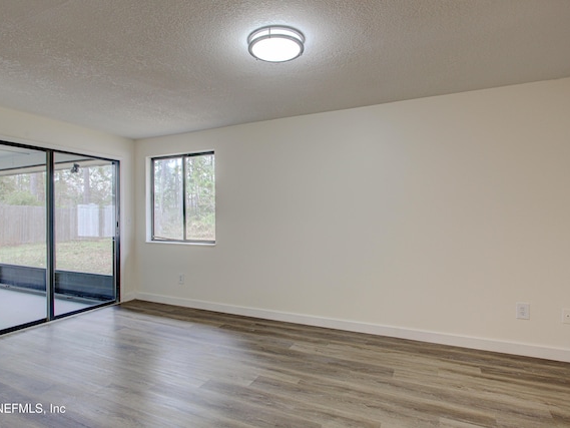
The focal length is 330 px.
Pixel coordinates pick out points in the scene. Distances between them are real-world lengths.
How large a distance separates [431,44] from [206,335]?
3.17 meters

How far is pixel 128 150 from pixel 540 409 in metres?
5.16

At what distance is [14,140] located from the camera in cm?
338

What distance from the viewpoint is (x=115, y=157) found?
4548 mm

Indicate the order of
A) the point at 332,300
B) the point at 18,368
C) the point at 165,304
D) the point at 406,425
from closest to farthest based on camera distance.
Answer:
the point at 406,425 → the point at 18,368 → the point at 332,300 → the point at 165,304

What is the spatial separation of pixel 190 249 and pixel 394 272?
259cm

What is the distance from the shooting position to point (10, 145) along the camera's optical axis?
3392mm

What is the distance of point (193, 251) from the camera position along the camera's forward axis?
440cm

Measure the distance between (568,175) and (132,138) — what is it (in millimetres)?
5018

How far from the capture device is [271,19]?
74.6 inches

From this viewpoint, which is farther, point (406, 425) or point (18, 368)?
point (18, 368)

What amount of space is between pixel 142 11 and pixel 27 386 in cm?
265

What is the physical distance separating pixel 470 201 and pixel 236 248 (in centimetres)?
258

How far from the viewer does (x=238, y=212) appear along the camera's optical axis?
4.10 meters

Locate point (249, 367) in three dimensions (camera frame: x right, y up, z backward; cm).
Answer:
(-29, -124, -268)

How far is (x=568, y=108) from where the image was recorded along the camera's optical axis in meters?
2.79

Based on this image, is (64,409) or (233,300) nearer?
(64,409)

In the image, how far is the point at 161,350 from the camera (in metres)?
2.99

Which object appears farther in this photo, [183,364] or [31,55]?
[183,364]

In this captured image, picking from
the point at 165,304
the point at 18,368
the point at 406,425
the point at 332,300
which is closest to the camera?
the point at 406,425

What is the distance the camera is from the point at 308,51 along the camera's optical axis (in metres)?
2.27

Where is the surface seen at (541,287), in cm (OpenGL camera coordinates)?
(217, -62, -287)

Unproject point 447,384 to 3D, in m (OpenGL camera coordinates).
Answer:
(1.17, -1.23, -2.43)
